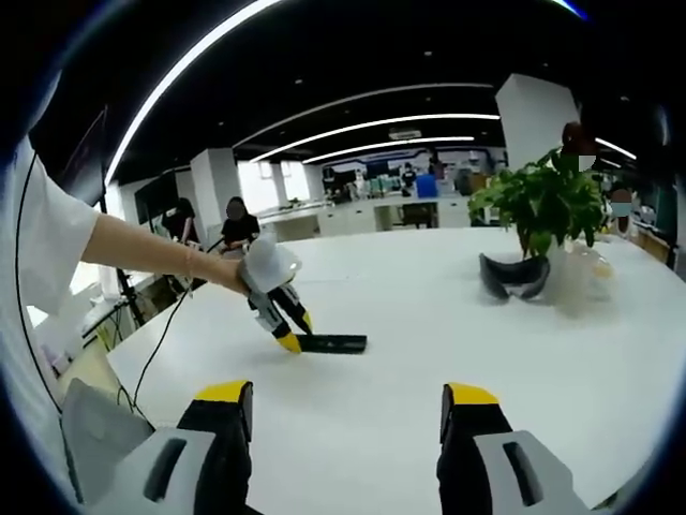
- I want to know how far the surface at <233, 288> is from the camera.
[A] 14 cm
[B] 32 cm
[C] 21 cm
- [B]
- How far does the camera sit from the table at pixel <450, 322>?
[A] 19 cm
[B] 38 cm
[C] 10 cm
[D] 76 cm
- [B]
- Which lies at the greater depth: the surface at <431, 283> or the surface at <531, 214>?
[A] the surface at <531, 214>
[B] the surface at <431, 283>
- [B]
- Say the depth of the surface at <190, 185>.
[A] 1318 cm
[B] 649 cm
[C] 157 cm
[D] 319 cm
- [D]
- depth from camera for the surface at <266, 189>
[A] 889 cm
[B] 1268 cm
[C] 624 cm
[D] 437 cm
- [D]
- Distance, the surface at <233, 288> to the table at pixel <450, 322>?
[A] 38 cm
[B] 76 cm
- [A]
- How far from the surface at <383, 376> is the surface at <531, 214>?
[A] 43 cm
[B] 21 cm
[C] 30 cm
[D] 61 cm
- [A]
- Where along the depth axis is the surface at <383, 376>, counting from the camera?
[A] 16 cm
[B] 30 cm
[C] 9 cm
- [B]
